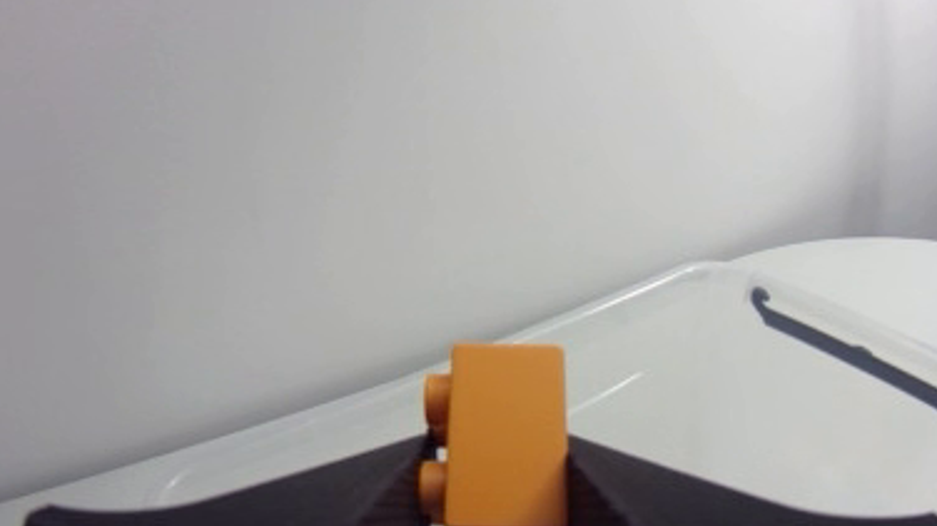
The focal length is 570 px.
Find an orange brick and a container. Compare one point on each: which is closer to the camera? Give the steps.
Orange brick: pixel (507, 439), depth: about 9.4 cm
Container: pixel (888, 377), depth: about 19.8 cm
Compare the depths: 9.4 < 19.8
Answer: orange brick
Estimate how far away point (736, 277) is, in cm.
26.1
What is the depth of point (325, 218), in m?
0.463
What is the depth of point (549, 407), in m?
0.098
